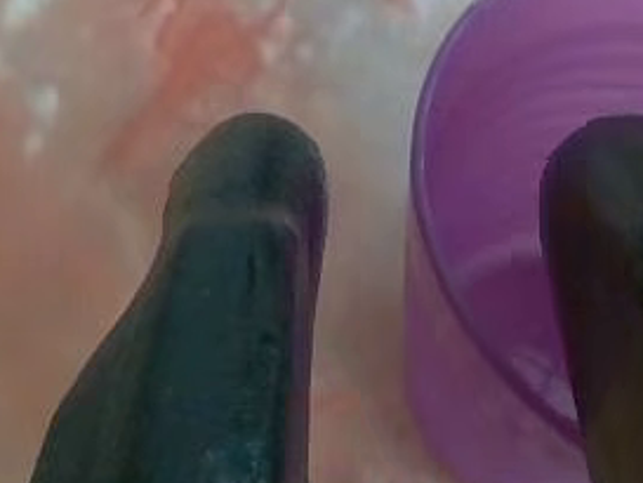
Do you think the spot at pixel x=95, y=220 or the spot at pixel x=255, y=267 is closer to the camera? the spot at pixel x=255, y=267
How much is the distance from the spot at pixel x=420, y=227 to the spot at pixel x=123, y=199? 3.5in
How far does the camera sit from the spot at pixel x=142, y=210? 7.4in
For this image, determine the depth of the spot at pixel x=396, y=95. 8.0in
